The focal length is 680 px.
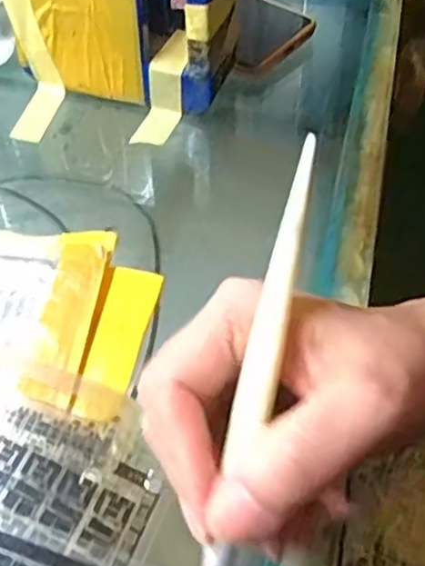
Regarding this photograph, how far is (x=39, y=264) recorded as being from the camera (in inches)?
12.47

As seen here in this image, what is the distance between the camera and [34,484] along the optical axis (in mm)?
255

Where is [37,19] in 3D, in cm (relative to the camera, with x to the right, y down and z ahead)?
(-10.5, -15.7, 38.0)

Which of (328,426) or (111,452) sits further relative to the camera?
(111,452)

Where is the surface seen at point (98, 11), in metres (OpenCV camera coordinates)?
(-0.065, -0.154, 0.362)

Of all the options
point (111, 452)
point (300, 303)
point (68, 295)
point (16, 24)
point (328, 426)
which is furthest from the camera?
point (16, 24)

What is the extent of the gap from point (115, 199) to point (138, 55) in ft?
0.719

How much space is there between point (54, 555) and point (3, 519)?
0.87 inches

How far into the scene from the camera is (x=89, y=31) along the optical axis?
37.4 centimetres

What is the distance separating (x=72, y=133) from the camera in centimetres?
65.5

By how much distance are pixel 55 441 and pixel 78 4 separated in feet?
0.781

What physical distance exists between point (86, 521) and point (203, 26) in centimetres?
24.0

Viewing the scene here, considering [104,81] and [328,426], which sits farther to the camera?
[104,81]

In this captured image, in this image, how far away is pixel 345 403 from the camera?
20.1cm

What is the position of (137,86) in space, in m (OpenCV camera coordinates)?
(-0.045, -0.119, 0.395)

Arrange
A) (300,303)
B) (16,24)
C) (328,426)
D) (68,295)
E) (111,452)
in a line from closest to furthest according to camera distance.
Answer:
(328,426) → (300,303) → (111,452) → (68,295) → (16,24)

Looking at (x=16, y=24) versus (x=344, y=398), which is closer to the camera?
(x=344, y=398)

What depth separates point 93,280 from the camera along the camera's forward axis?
1.012ft

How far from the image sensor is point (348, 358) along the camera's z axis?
8.66 inches

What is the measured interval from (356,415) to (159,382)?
0.189ft

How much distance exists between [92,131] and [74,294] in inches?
14.97

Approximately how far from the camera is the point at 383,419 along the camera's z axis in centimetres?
20.1

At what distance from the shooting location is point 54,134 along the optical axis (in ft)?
2.153
